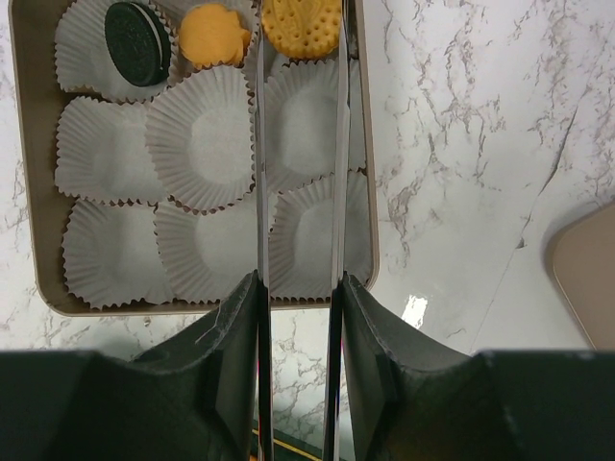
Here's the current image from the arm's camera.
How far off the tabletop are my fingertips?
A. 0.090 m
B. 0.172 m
A
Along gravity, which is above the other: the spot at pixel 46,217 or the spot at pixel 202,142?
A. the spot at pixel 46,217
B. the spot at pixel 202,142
A
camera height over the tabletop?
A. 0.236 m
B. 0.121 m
A
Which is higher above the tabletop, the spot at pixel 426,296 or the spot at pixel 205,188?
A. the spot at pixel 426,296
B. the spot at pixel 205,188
B
